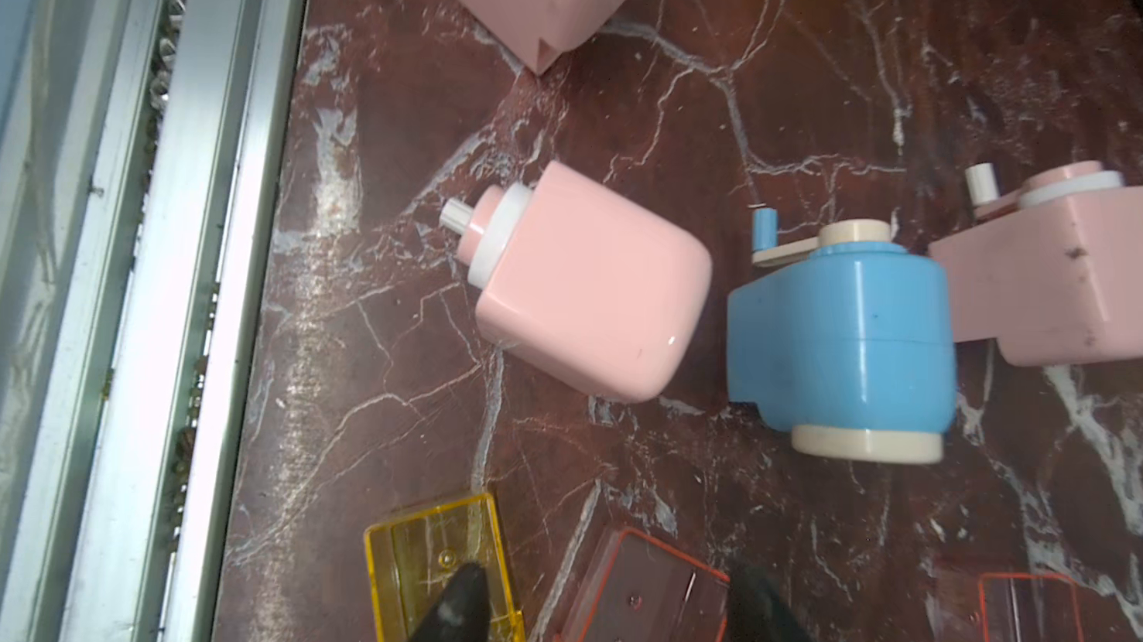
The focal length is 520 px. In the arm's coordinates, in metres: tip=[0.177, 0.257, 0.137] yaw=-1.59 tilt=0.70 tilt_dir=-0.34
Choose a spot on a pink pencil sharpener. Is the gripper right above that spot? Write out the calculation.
Pink pencil sharpener: at (595, 278)
Where the gripper would land: (527, 482)
Gap right in the image ≈ 0.009 m
Gap up in the image ≈ 0.065 m
Image right, in the arm's axes = (cos(yaw), sin(yaw)) = (cos(-1.59), sin(-1.59)) = (-0.019, -1.000)
Image up, in the arm's axes = (-sin(yaw), cos(yaw)) = (1.000, -0.019)
Move = gap right × image right + gap up × image up = 0.009 × (-0.019, -1.000) + 0.065 × (1.000, -0.019) = (0.065, -0.010) m
Target = tip + move = (0.177, 0.257) + (0.065, -0.010) = (0.242, 0.247) m
Distance to move = √(0.065² + (-0.010)²) = 0.066 m
Lined up (within 0.02 m)? 0.066 ≥ 0.02, so no
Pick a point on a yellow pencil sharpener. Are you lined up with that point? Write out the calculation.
Yellow pencil sharpener: at (419, 545)
Where the gripper would land: (527, 482)
Gap right in the image ≈ -0.042 m
Gap up in the image ≈ -0.022 m
Image right, in the arm's axes = (cos(yaw), sin(yaw)) = (cos(-1.59), sin(-1.59)) = (-0.019, -1.000)
Image up, in the arm's axes = (-sin(yaw), cos(yaw)) = (1.000, -0.019)
Move = gap right × image right + gap up × image up = -0.042 × (-0.019, -1.000) + (-0.022) × (1.000, -0.019) = (-0.021, 0.042) m
Target = tip + move = (0.177, 0.257) + (-0.021, 0.042) = (0.156, 0.299) m
Distance to move = √((-0.021)² + 0.042²) = 0.047 m
Lined up (within 0.02 m)? 0.047 ≥ 0.02, so no
